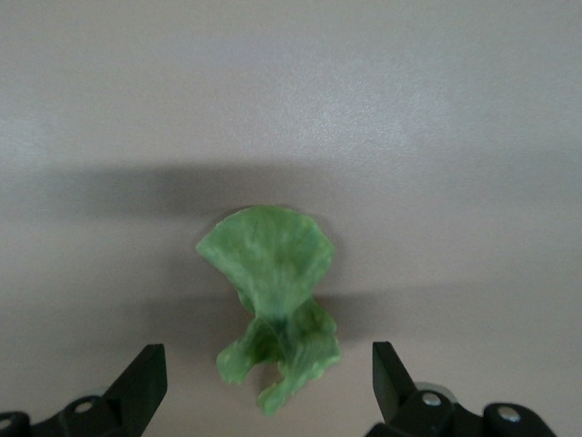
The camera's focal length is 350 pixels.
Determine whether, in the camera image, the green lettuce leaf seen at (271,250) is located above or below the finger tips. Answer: above
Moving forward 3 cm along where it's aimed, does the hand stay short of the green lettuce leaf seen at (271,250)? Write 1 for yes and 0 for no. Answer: 1
